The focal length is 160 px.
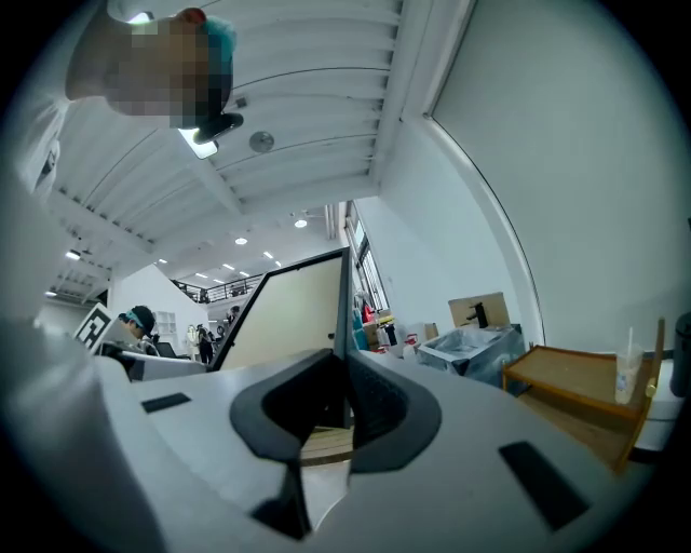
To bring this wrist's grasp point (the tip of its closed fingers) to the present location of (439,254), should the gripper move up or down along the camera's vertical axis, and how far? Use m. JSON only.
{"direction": "up", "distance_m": 0.190}

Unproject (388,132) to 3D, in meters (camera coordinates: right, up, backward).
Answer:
(0.457, 1.408, -1.347)

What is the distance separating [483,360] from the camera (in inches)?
22.62

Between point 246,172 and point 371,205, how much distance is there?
195.7cm

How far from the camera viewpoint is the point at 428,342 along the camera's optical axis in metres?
1.010

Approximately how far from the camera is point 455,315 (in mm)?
1240

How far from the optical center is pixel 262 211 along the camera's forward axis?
1.956 m

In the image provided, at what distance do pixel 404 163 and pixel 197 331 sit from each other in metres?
6.882

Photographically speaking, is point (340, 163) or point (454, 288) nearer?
point (454, 288)

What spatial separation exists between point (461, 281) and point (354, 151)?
1830mm

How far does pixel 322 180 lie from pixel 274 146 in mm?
833

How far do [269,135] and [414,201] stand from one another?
1.422 meters

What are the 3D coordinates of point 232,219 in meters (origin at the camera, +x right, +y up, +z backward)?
(-1.504, 0.677, -1.914)

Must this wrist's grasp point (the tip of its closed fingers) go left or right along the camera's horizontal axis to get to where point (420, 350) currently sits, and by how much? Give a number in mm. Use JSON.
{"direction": "right", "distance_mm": 514}

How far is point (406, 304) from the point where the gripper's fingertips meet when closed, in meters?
2.386

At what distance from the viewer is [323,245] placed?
5871 mm

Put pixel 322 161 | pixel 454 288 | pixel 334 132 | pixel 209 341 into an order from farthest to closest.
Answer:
pixel 209 341, pixel 322 161, pixel 334 132, pixel 454 288

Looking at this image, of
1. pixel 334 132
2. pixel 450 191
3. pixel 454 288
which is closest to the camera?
pixel 450 191

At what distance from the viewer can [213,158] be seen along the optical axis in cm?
119.0

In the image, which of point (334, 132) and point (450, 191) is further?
point (334, 132)

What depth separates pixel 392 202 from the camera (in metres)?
1.942

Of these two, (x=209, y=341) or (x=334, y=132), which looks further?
(x=209, y=341)

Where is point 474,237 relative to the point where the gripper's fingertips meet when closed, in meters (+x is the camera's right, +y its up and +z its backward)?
(0.891, 0.273, -0.810)

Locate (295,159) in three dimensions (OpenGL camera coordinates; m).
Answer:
(-0.549, 1.258, -1.611)

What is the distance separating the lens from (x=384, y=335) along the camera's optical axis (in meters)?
1.926

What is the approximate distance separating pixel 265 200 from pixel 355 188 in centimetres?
124.9

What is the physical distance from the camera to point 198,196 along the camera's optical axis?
1.518 metres
